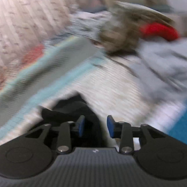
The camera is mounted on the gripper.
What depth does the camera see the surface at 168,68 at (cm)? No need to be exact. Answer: Estimated at 15 cm.
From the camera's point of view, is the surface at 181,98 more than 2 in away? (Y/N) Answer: Y.
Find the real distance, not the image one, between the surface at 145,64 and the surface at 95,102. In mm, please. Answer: I get 148 mm.
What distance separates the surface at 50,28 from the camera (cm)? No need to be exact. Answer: Around 100 cm.
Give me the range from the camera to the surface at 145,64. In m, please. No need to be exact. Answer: Around 0.22 m.
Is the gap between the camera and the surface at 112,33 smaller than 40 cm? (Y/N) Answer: Y.
